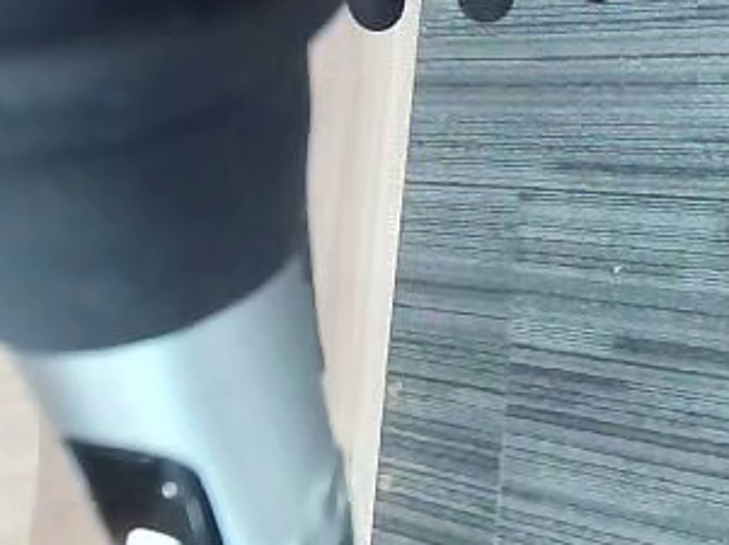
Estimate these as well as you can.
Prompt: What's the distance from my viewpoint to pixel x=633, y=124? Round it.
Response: 59 cm.

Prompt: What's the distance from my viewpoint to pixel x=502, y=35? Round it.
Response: 64 cm.

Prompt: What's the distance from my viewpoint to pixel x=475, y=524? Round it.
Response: 67 cm.

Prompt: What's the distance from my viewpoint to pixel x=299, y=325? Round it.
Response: 7 cm.

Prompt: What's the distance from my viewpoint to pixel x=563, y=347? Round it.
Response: 63 cm.

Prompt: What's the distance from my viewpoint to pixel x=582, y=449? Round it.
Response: 62 cm.

